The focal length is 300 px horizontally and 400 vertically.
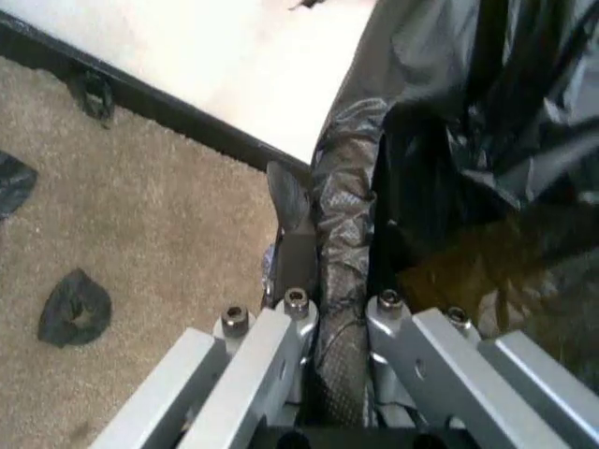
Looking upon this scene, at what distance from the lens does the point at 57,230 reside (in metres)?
0.34

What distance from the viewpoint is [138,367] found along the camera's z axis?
1.140 ft

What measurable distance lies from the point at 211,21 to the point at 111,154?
0.657 feet

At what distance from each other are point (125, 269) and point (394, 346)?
368 mm

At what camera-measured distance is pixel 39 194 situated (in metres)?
0.35

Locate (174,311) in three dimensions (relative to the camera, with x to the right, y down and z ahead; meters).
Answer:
(-0.156, 0.081, 0.386)

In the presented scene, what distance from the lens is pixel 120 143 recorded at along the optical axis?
413 mm

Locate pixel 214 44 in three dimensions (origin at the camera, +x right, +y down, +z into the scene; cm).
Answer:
(-9.3, -15.4, 34.0)

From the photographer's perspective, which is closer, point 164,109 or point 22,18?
point 22,18

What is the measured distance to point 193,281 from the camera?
413 mm

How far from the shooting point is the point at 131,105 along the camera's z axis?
0.42 m

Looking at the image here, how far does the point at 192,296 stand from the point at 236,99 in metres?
0.20

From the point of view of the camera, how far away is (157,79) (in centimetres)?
37.8

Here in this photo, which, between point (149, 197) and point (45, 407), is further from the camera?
point (149, 197)

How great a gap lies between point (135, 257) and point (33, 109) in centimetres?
18.2

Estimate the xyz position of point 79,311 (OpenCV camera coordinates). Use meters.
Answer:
(-0.238, 0.069, 0.329)

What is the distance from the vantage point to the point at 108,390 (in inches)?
12.79

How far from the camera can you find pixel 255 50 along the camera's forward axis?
0.35 meters

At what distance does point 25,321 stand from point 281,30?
345 millimetres

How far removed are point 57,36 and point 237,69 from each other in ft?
0.64

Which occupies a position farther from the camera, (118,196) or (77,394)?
(118,196)
